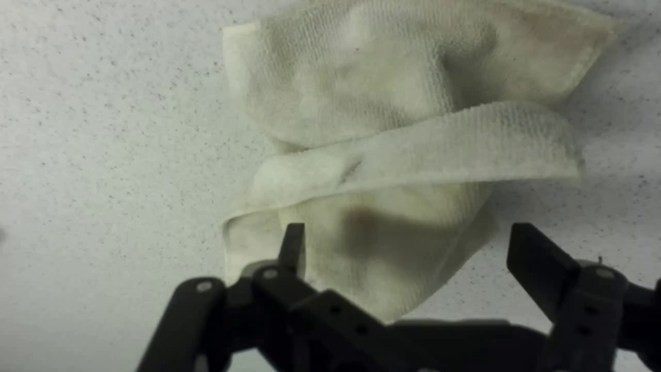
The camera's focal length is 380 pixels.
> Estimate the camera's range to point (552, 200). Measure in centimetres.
22.2
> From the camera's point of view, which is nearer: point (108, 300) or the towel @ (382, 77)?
towel @ (382, 77)
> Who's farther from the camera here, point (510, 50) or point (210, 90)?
point (210, 90)
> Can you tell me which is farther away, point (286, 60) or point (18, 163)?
point (18, 163)
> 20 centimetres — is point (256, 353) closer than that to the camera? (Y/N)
N
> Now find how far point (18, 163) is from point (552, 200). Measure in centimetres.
36.9
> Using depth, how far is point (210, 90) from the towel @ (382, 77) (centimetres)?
10.2
